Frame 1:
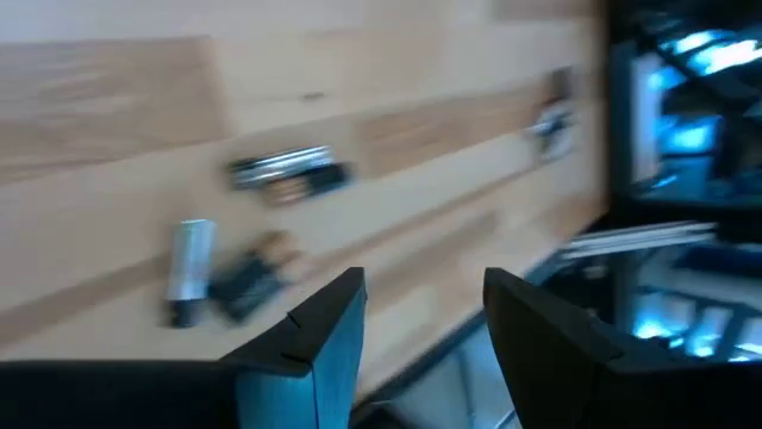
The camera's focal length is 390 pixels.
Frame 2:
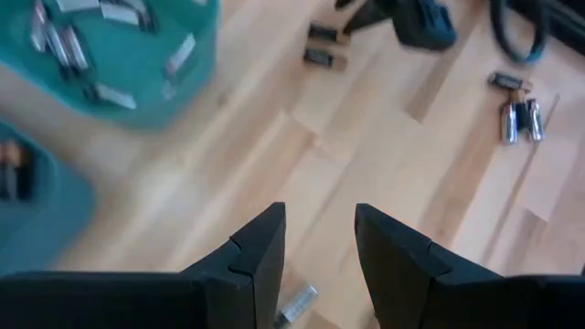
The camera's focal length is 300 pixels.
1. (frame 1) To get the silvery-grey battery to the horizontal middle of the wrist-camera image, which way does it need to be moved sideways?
right
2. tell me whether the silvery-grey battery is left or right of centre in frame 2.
right
